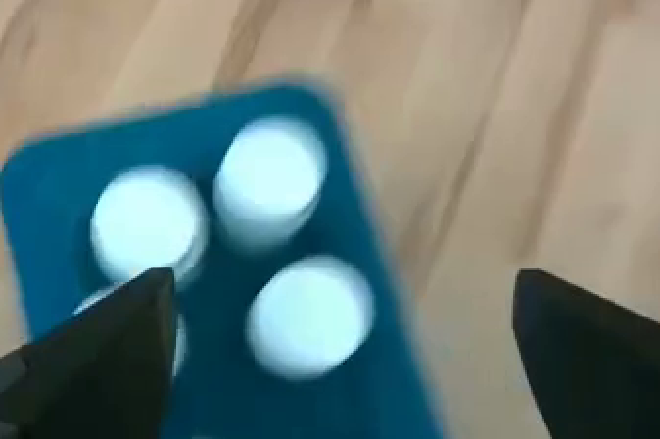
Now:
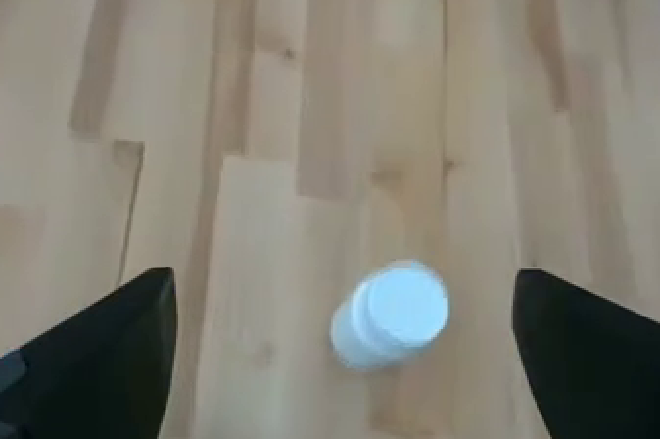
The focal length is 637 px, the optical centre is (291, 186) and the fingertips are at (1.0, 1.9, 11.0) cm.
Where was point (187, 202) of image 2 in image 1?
[565, 52]
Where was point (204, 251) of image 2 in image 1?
[572, 112]
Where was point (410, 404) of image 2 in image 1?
out of view
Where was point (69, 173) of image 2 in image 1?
out of view
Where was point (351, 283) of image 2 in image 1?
out of view
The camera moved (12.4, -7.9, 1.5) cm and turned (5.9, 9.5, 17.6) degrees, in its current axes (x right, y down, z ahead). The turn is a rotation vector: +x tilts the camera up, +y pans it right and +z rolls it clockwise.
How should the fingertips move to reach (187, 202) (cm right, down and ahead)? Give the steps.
In image 1: (565, 52)
Lens distortion: small
With the camera's turn undone = (565, 52) rotated by (-5.9, -9.5, -17.6) degrees = (405, 68)
Parallax in x = 405 − 187 = 218 px
Pixels from centre = 405 − 291 = 114 px
Depth = (focal length × move right − pixels from centre × move ahead) ÷ parallax = (637 × 12.4 − 114 × 1.5) ÷ 218 = (7898.8 − 171) ÷ 218 = 7727.8 ÷ 218 = 35.4 cm
Right of the camera = (x − centre x) × depth ÷ focal length = (187 − 291) × 35.4 ÷ 637 = -5.8 cm
Down from the camera = (y − centre y) × depth ÷ focal length = (202 − 186) × 35.4 ÷ 637 = 0.9 cm
From the fingertips = (right, down, depth) − fingertips = (-5.8, 0.9, 35.4) − (1.0, 1.9, 11.0) = (-6.8, -1.0, 24.4) cm
Between the fingers? no
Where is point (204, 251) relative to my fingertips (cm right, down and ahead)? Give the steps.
In image 1: (572, 112)
Lens distortion: small
With the camera's turn undone = (572, 112) rotated by (-5.9, -9.5, -17.6) degrees = (429, 119)
Parallax in x = 429 − 204 = 225 px
Pixels from centre = 429 − 291 = 138 px
Depth = (focal length × move right − pixels from centre × move ahead) ÷ parallax = (637 × 12.4 − 138 × 1.5) ÷ 225 = (7898.8 − 207) ÷ 225 = 7691.8 ÷ 225 = 34.2 cm
Right of the camera = (x − centre x) × depth ÷ focal length = (204 − 291) × 34.2 ÷ 637 = -4.7 cm
Down from the camera = (y − centre y) × depth ÷ focal length = (251 − 186) × 34.2 ÷ 637 = 3.5 cm
From the fingertips = (right, down, depth) − fingertips = (-4.7, 3.5, 34.2) − (1.0, 1.9, 11.0) = (-5.7, 1.6, 23.2) cm
Between the fingers? no
